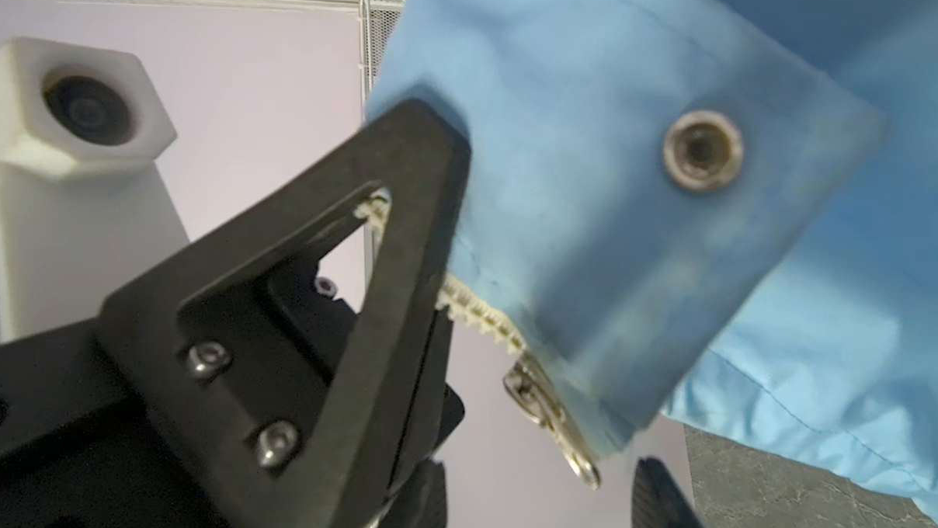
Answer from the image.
- Seen from my wrist camera, is the metal snap button above or below my line, and how far?
- up 2.3 inches
- For alignment with the zipper teeth seen at (465, 307), would you move the gripper left or right?
- left
- Suppose you drive the end effector forward by 1 inch. Would you still come up short of the metal snap button? (yes/no)
- no
- The zipper teeth seen at (465, 307) — how far ahead of the fingertips along the approach axis?
- approximately 0.8 inches
- In this wrist-cam shot, is the metal snap button on the left or the right side of the fingers?
- right
- in my own camera frame should I move up or down so I'm pointing straight at the zipper teeth seen at (465, 307)
- up
